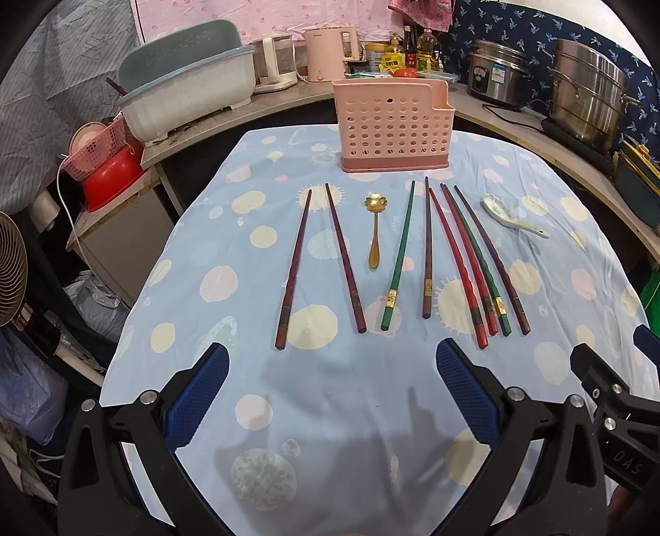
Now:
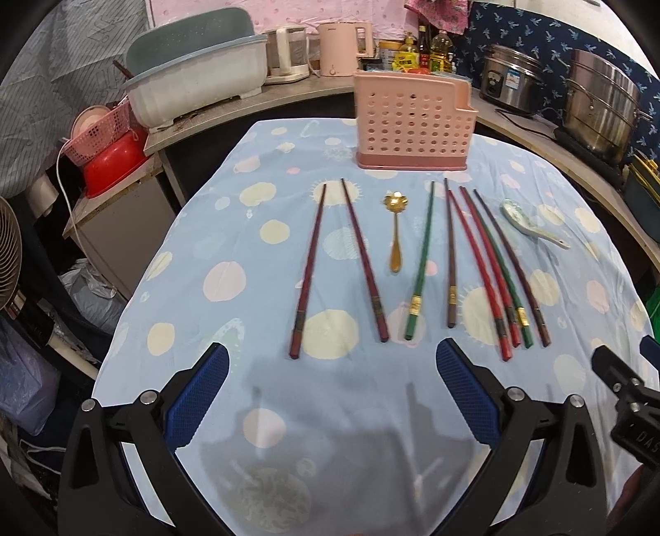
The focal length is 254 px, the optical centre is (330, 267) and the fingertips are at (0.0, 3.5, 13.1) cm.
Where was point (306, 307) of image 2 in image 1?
[291, 303]
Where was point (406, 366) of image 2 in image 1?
[382, 354]
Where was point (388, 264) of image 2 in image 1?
[367, 262]
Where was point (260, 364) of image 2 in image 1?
[250, 355]
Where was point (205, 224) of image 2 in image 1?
[200, 233]
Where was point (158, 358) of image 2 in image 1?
[161, 354]
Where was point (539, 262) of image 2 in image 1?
[519, 253]
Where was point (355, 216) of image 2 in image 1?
[337, 218]
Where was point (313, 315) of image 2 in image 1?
[297, 310]
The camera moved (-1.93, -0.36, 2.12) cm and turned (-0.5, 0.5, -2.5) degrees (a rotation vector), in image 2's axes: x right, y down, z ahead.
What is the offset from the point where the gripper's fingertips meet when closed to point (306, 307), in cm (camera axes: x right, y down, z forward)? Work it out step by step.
Same point in image 1: (291, 303)
Lens distortion: small
With the camera's turn undone = (291, 303) rotated by (0.5, -0.5, 2.5) degrees = (287, 299)
Disparity in x = 287 - 306 = -19 px
Pixels from centre = 287 - 330 = -43 px
Depth = (focal length * move right - pixels from centre * move ahead) / disparity = (254 * (-1.93) - (-43) * 2.12) / (-19) = (-490.22 - (-91.16)) / (-19) = -399.06 / (-19) = 21.0 cm
Right of the camera = (x - centre x) * depth / focal length = (306 - 330) * 21.0 / 254 = -2.0 cm
Down from the camera = (y - centre y) * depth / focal length = (307 - 267) * 21.0 / 254 = 3.3 cm
From the fingertips = (right, down, depth) - fingertips = (-2.0, 3.3, 21.0) - (0.0, 3.5, 13.1) = (-2.0, -0.2, 7.9) cm
If I closed now, would that point be between the fingertips? no
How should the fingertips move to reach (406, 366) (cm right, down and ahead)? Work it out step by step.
Same point in image 1: (382, 354)
Lens distortion: too large to triangulate
Depth by eye: about 17.4 cm
Right of the camera: about 5.7 cm
Down from the camera: about 7.4 cm
From the fingertips = (right, down, depth) - fingertips = (5.7, 7.4, 17.4) - (0.0, 3.5, 13.1) = (5.7, 3.9, 4.3) cm
If I closed now, would that point be between the fingertips? no
